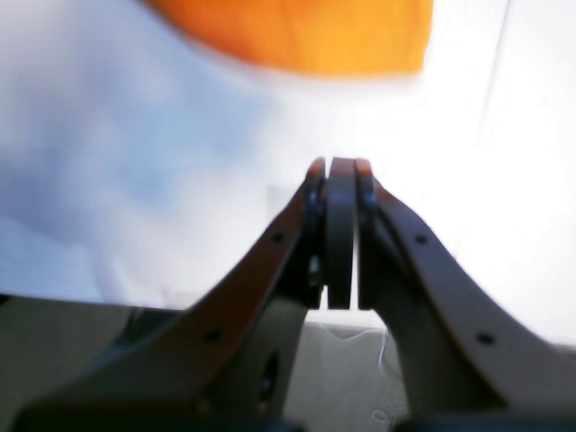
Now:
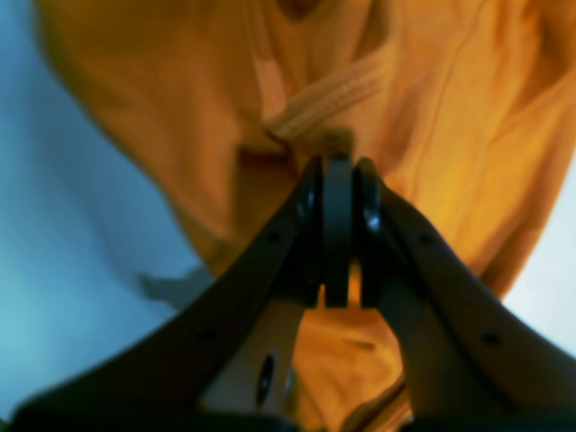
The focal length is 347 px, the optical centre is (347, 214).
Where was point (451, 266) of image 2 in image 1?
on the gripper
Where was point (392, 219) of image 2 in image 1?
on the gripper
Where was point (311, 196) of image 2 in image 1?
on the gripper
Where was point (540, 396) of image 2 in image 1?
on the gripper
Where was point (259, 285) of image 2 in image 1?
on the gripper
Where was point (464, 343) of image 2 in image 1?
on the gripper
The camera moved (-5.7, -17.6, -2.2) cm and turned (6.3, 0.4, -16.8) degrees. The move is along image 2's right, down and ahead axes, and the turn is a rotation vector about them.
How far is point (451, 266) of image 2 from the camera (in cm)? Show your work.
In image 1: it moves with the camera, so can't triangulate
Depth ~ 7.4 cm
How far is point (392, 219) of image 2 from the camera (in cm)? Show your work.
In image 1: it moves with the camera, so can't triangulate
Depth ~ 8.8 cm
